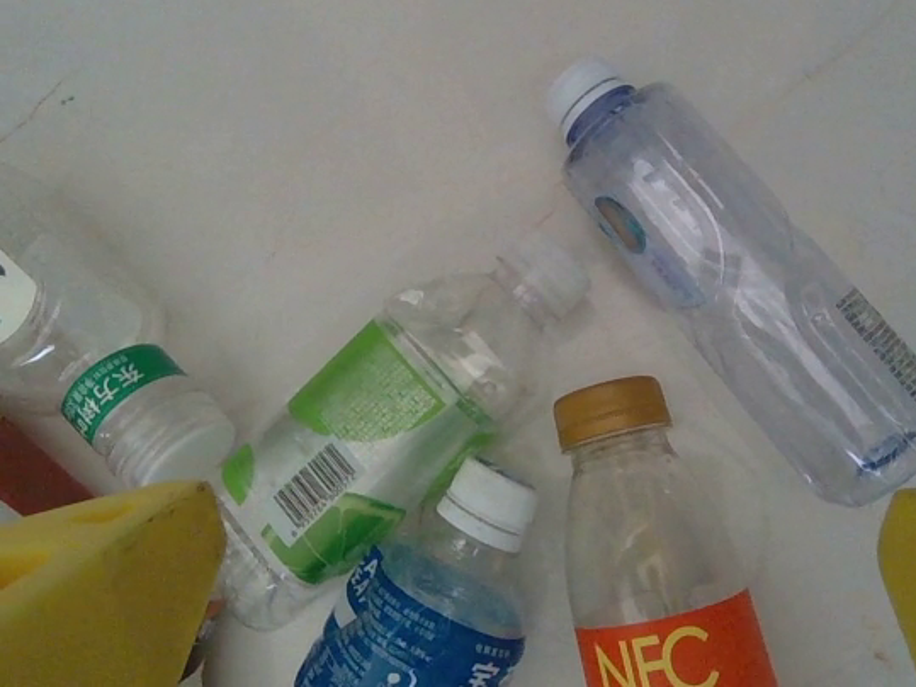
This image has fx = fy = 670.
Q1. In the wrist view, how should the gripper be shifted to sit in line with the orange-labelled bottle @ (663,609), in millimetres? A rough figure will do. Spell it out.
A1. Thirty-four millimetres to the right, one hundred two millimetres down.

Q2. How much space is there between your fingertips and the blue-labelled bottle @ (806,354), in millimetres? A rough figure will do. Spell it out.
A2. One hundred forty-four millimetres.

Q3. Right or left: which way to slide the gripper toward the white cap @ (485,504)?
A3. Left.

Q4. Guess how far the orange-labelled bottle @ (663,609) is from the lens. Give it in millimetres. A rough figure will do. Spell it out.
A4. One hundred ninety-four millimetres.

